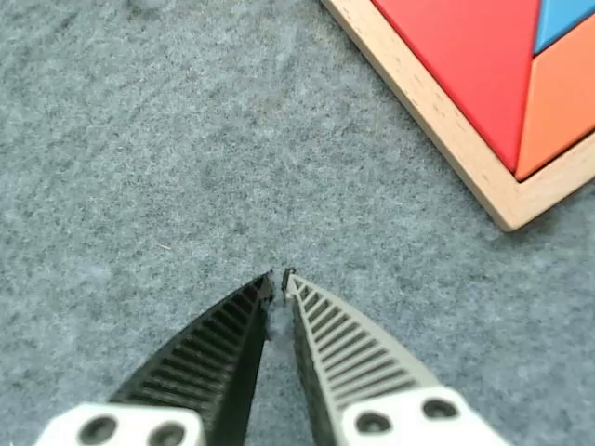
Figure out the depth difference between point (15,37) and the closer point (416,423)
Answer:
8.9 cm
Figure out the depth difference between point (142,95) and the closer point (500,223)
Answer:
2.7 cm
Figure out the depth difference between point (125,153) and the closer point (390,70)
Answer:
2.1 cm
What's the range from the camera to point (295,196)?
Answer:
13.7 cm
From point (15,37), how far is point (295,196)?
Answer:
12.7 cm
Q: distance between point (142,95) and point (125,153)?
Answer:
2.2 cm
